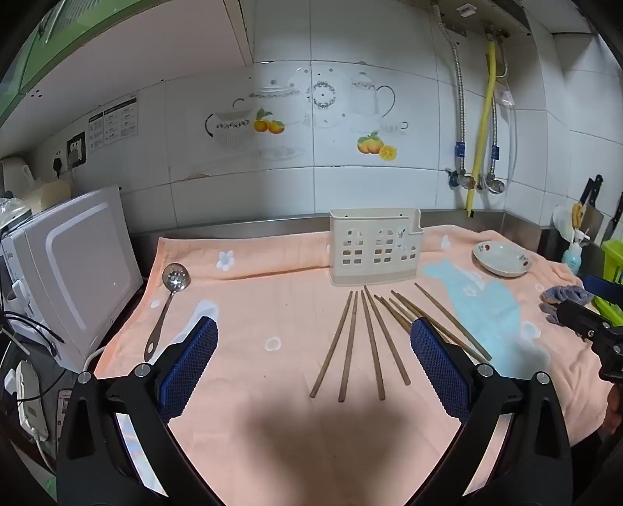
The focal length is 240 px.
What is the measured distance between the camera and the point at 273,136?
46.1 cm

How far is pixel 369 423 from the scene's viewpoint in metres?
0.212

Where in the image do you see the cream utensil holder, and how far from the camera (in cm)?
(374,249), 45.0 cm

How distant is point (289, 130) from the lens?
0.463 m

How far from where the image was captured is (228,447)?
179mm

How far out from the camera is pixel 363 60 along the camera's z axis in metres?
0.410

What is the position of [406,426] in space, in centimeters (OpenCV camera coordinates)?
(10.4, 19.5, 20.0)

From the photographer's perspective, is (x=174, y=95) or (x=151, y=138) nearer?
(x=174, y=95)

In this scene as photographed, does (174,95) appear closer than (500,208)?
Yes

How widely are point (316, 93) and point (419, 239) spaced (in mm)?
378

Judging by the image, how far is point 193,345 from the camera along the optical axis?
0.082 m

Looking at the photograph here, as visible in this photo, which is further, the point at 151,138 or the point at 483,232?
the point at 483,232

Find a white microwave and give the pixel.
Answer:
(74, 273)

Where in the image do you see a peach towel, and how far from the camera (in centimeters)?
[253, 304], 42.5 centimeters

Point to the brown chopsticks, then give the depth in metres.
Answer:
[372, 341], 0.330 metres

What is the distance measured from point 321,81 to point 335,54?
80mm

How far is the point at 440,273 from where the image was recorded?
0.507 metres

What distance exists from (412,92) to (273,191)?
41.8 centimetres

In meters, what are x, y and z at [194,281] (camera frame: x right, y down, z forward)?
(-0.266, 0.068, 0.488)

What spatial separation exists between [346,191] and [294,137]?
0.169 metres

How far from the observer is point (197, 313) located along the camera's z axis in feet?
1.306

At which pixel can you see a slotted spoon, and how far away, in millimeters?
(168, 304), 414 millimeters
